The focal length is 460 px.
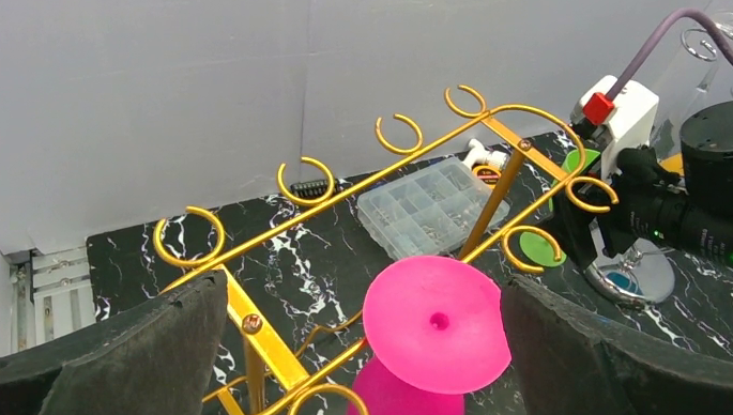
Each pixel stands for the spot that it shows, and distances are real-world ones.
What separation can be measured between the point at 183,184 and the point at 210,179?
3.6cm

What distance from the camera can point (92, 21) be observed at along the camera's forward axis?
45.4cm

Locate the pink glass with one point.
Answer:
[438,323]

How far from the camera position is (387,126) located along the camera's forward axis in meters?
0.728

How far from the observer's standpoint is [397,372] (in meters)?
0.202

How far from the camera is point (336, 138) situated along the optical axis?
0.698 metres

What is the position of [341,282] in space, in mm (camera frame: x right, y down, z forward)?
(-33, 103, 626)

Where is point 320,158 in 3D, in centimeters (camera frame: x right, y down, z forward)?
(-7.0, -7.4, 71.4)

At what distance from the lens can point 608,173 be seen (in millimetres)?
377

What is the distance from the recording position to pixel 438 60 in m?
0.678

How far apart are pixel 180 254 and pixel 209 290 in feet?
1.753

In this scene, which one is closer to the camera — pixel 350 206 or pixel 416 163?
pixel 350 206

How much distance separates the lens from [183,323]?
0.114 m

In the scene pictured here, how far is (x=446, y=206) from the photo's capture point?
703mm

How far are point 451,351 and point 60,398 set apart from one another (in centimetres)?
17.2

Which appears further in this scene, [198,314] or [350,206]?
[350,206]

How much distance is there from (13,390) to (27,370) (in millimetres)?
13

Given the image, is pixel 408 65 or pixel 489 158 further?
pixel 489 158
